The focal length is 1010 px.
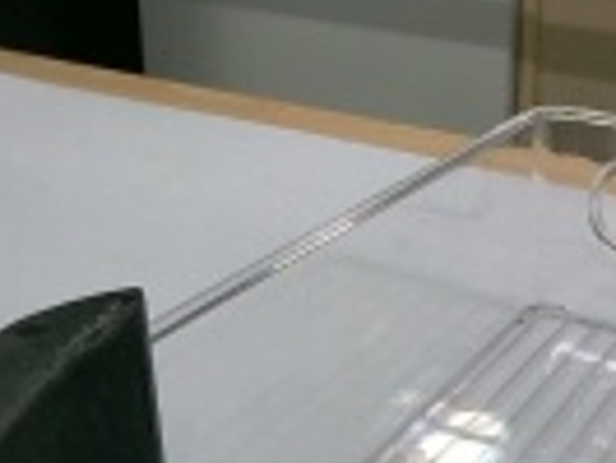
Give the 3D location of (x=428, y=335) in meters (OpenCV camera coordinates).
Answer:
(0.035, 0.030, 0.289)

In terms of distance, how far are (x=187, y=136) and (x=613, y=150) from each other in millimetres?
285

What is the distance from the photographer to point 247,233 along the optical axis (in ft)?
1.38

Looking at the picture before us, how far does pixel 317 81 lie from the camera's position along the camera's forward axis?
1805 mm

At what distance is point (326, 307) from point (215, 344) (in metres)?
0.04

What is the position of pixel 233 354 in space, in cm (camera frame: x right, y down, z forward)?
(-1.4, 2.6, 21.6)

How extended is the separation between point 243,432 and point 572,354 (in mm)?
132

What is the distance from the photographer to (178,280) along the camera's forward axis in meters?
0.38

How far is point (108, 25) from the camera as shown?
5.812 feet

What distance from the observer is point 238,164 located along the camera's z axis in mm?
499

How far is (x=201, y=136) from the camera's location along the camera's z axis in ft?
1.77

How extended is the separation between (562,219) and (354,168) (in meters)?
0.17

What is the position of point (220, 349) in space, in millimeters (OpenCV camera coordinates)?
(-17, 24, 212)

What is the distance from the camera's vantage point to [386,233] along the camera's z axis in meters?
0.26

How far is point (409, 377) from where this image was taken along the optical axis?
0.28m

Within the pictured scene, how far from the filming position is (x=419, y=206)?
10.48 inches
